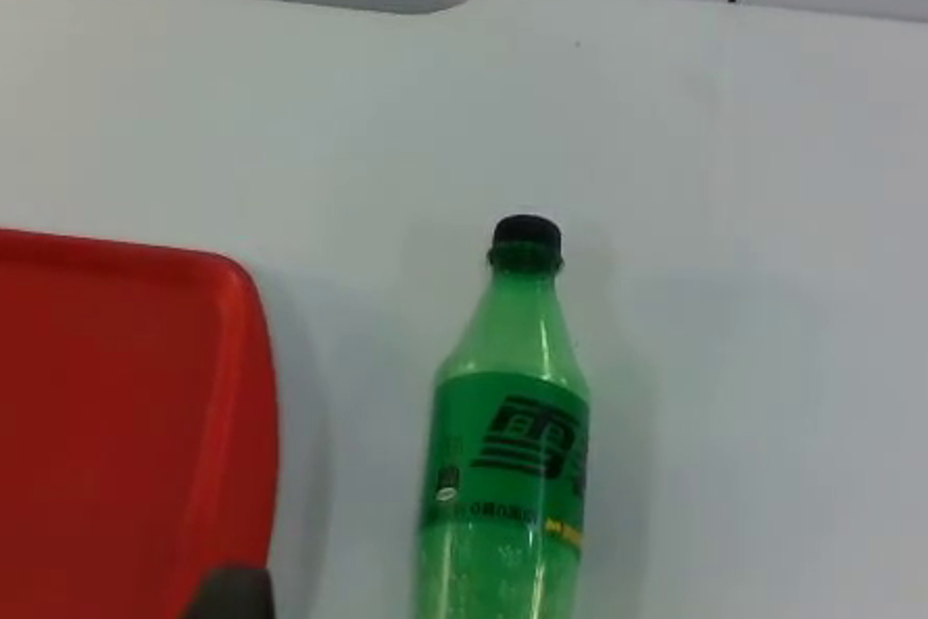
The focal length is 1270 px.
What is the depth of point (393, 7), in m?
0.68
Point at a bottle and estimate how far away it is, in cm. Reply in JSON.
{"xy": [503, 499], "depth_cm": 45.4}
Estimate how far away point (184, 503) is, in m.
0.52
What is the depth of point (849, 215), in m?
0.58
